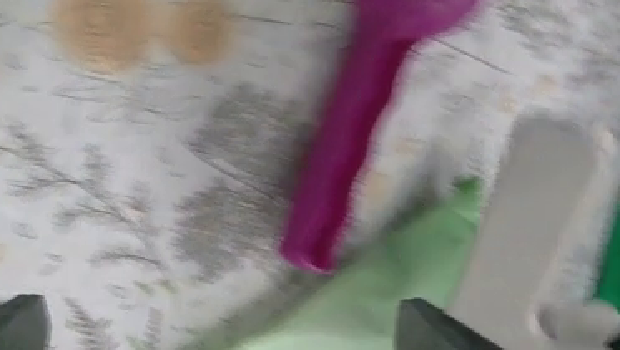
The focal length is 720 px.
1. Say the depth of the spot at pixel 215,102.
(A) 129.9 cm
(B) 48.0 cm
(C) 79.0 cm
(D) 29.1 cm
(D) 29.1 cm
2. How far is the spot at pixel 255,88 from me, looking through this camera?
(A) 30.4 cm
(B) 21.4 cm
(A) 30.4 cm
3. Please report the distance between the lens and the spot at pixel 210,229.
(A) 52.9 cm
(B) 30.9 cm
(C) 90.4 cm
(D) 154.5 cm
(B) 30.9 cm
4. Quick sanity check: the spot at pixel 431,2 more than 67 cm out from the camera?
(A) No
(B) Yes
(A) No
